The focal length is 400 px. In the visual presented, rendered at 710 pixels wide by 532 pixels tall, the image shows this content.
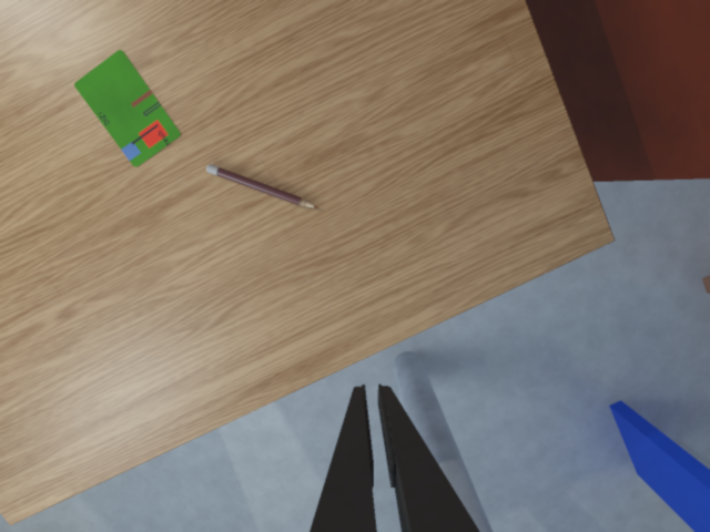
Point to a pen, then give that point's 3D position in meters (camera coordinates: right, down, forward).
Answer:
(257, 185), at (-0.088, -0.073, 0.361)

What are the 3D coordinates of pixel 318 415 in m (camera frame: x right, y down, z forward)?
(-0.115, 0.478, 1.271)

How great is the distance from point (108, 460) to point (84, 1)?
1.447ft

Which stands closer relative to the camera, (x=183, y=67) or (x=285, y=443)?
(x=183, y=67)

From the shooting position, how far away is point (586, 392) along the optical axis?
4.160 ft

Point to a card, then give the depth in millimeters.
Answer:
(128, 109), 354 millimeters

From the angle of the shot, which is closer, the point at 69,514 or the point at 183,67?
the point at 183,67

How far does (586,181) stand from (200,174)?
36.0cm

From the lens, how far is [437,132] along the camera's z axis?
0.362m

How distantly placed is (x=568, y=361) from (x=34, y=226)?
1350mm

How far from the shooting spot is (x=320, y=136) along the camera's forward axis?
361mm

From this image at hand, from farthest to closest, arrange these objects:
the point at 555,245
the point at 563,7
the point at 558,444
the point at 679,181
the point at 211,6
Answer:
the point at 558,444
the point at 679,181
the point at 563,7
the point at 555,245
the point at 211,6

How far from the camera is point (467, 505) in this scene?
0.632m

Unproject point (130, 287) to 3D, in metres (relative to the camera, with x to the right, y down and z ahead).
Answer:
(-0.218, 0.021, 0.386)

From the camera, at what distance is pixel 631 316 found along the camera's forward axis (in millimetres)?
1221

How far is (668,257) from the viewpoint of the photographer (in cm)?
118.7

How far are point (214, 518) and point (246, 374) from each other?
4.089 ft

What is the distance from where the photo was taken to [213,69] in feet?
1.146

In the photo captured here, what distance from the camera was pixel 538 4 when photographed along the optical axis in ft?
1.896
